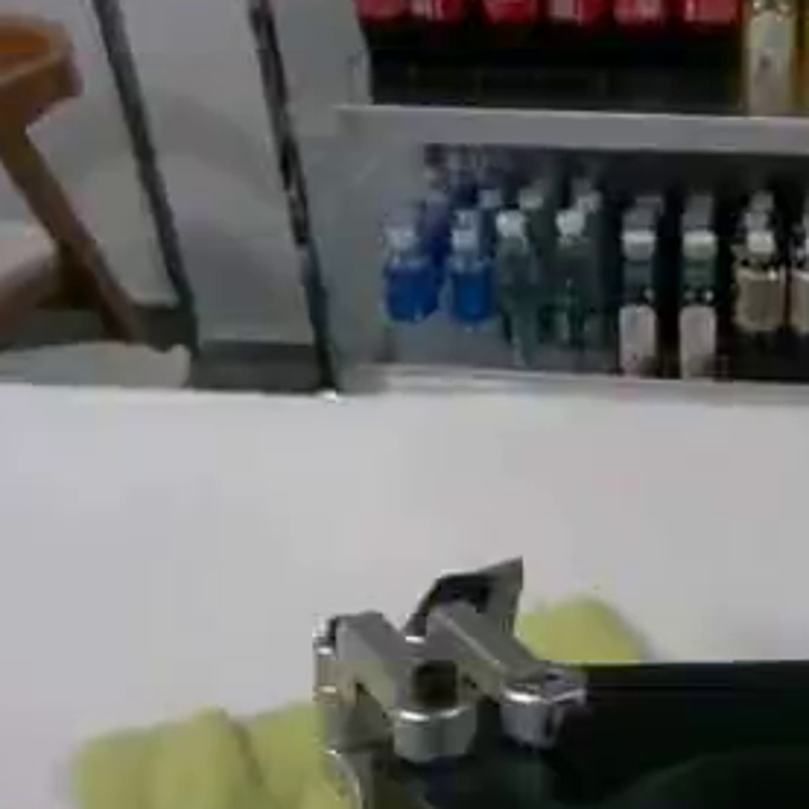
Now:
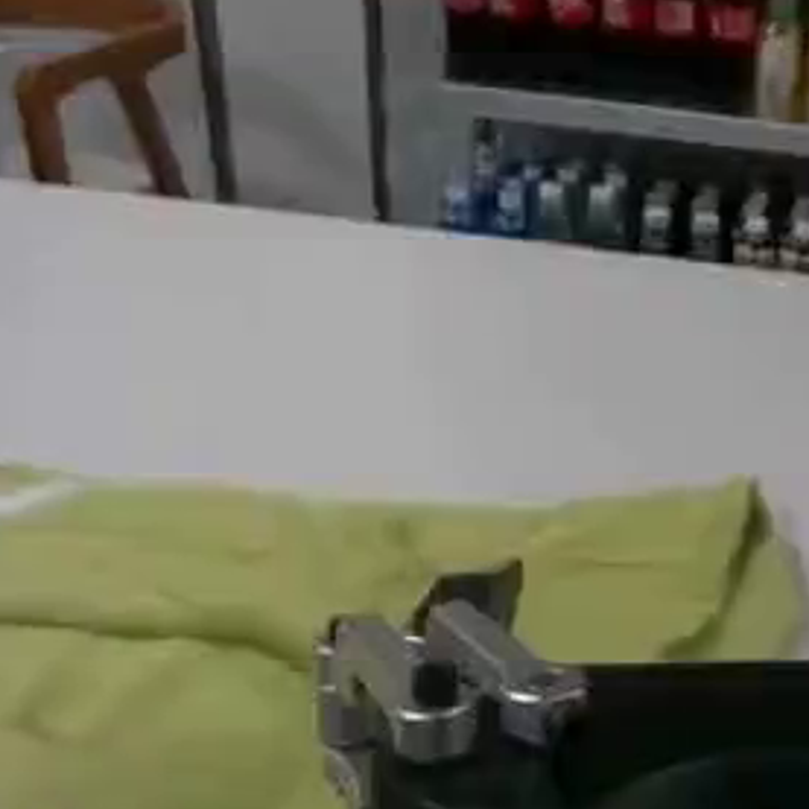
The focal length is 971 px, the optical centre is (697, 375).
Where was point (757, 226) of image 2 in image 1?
[762, 243]
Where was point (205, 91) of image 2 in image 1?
[126, 129]
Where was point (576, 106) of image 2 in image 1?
[529, 122]
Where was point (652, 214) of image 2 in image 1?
[634, 241]
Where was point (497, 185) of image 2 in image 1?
[450, 218]
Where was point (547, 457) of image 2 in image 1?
out of view
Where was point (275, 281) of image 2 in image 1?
out of view
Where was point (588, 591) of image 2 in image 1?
out of view
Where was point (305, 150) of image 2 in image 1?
[245, 184]
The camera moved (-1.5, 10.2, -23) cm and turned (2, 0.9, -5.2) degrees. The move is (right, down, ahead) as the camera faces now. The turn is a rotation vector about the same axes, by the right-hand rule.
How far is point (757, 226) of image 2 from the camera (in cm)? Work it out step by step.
Same point in image 1: (762, 243)
Lens distortion: small
With the camera's turn undone = (762, 243) rotated by (-2, -0.9, 5.2) degrees = (757, 283)
Parallax in y = 283 - 226 = 57 px
Pixels from centre = 283 - 375 = -92 px
Depth = (focal length * move down - pixels from centre * move ahead) / parallax = (971 * 10.2 - (-92) * (-23)) / 57 = (9904.2 - 2116) / 57 = 7788.2 / 57 = 136.6 cm
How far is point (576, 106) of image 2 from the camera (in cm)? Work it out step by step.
Same point in image 1: (529, 122)
Lens distortion: small
With the camera's turn undone = (529, 122) rotated by (-2, -0.9, 5.2) degrees = (537, 142)
Parallax in x = 537 - 576 = -39 px
Pixels from centre = 537 - 697 = -160 px
Depth = (focal length * move right - pixels from centre * move ahead) / parallax = (971 * (-1.5) - (-160) * (-23)) / (-39) = (-1456.5 - 3680) / (-39) = -5136.5 / (-39) = 131.7 cm
